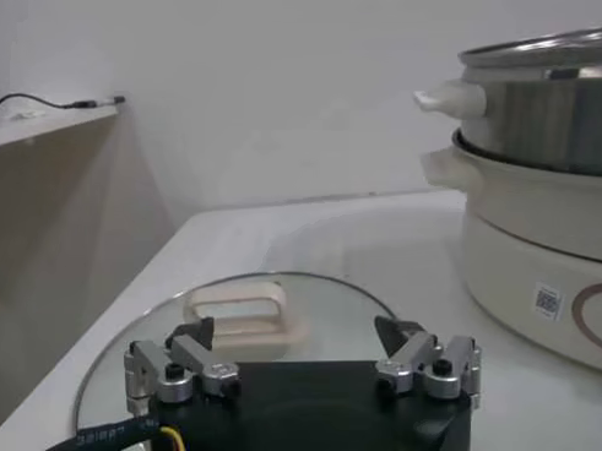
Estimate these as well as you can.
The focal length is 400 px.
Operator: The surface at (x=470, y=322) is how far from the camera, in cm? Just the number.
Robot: 36.9
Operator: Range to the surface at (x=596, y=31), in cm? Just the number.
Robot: 42.7
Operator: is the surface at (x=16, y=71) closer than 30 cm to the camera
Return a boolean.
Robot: false
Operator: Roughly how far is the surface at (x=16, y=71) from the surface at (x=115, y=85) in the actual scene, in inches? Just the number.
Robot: 7.5
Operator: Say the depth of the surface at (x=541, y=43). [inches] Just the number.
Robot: 16.7
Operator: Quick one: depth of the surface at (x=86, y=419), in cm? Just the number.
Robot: 29.9
